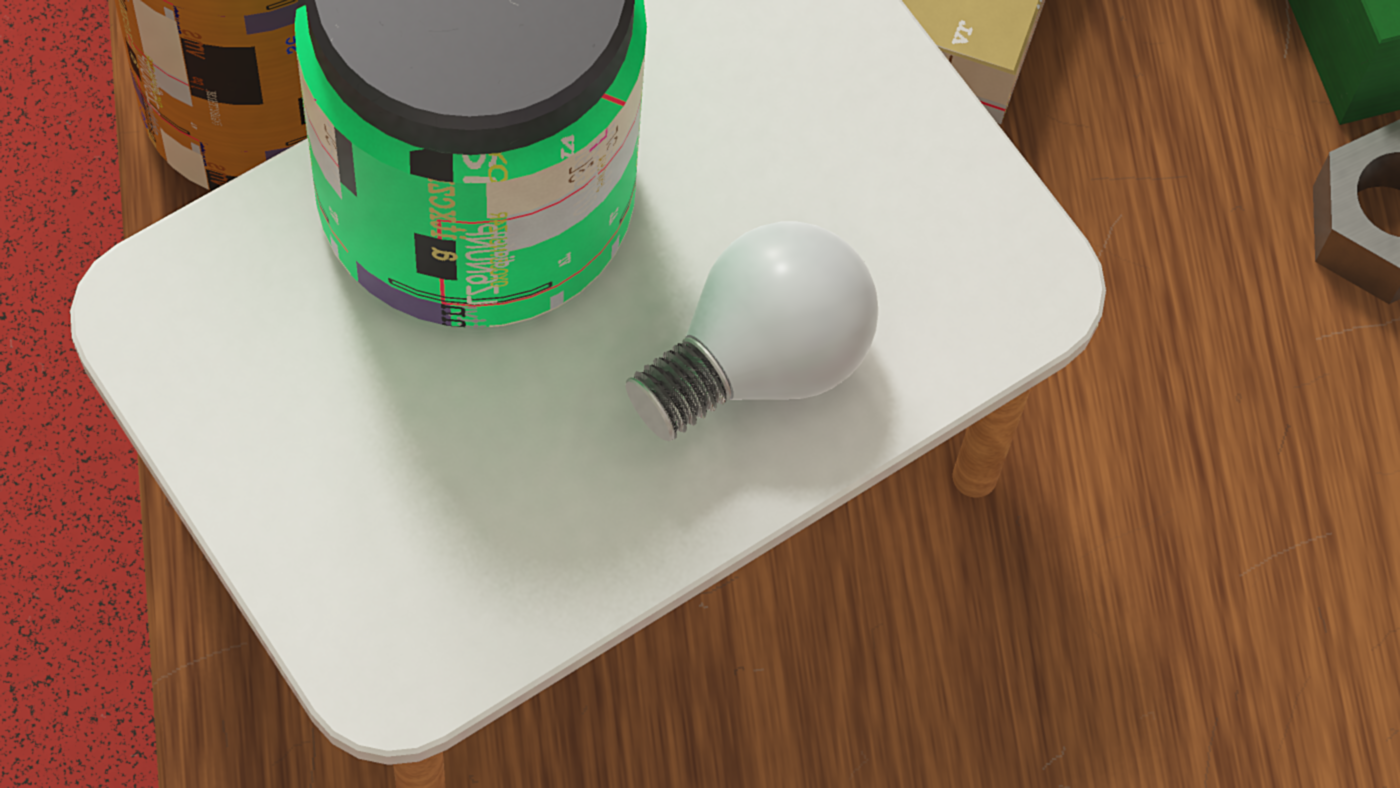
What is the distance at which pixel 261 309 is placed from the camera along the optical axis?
2.446ft

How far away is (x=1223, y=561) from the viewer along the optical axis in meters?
0.847

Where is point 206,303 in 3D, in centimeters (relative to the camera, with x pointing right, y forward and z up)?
(-11.0, 74.5, 2.0)

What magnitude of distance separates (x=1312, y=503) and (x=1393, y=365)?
0.150 ft

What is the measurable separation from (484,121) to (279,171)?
4.51 inches

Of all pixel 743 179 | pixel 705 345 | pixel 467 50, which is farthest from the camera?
pixel 743 179

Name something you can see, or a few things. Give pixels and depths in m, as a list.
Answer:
- bulb [764, 327]: 0.712 m

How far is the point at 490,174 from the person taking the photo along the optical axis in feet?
2.208

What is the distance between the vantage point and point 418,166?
67.3 centimetres

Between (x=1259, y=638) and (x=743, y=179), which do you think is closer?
(x=743, y=179)

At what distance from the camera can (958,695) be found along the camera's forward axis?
830 millimetres

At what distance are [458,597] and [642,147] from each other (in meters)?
0.117

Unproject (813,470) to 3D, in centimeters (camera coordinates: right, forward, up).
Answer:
(2.5, 73.7, -1.7)

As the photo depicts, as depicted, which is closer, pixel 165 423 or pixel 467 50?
pixel 467 50

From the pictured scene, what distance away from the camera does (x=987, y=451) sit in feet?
2.695

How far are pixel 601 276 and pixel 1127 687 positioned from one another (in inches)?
7.14

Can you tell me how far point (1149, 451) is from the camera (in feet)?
2.813

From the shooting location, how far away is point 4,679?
1534mm
